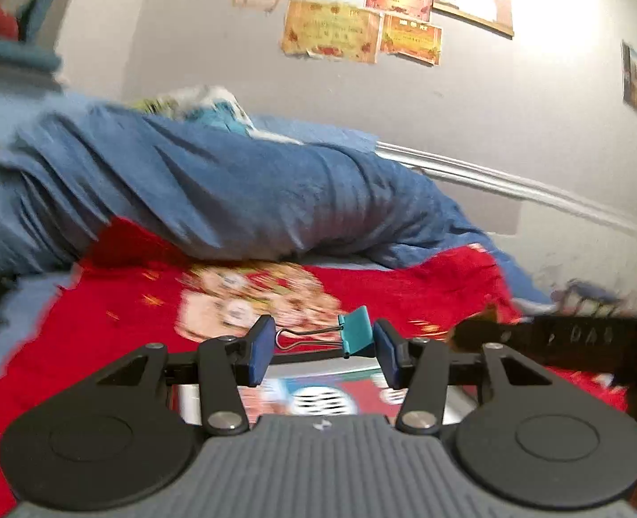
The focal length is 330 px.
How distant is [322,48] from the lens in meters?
1.118

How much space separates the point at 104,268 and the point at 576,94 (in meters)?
2.000

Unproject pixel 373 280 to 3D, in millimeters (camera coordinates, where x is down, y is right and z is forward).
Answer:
(50, 128, 770)

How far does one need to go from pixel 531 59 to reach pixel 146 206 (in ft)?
5.406

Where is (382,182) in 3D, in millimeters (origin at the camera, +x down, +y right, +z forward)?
(-187, 156, 791)

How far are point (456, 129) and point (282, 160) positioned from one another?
0.906 m

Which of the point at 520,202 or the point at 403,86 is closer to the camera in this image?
the point at 403,86

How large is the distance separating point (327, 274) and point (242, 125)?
0.520m

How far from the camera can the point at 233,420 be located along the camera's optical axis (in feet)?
0.203

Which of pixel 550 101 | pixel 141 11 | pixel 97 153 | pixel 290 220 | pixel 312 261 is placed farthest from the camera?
pixel 550 101

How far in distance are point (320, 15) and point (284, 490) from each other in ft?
4.723

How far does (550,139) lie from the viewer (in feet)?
4.008

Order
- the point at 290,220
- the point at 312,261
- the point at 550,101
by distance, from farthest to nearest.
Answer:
the point at 550,101 → the point at 312,261 → the point at 290,220

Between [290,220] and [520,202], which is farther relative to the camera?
[520,202]

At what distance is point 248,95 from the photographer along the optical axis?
116.9cm

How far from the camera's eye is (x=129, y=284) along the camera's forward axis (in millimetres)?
536

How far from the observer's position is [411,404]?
2.64 inches

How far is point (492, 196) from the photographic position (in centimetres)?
129.4

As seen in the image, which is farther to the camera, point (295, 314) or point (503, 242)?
point (503, 242)

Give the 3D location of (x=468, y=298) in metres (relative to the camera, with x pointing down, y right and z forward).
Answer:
(0.095, 0.350, 0.723)

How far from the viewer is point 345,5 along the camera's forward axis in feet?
3.473

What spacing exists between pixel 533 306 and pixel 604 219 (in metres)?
1.258

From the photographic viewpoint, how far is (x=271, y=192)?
0.664 meters
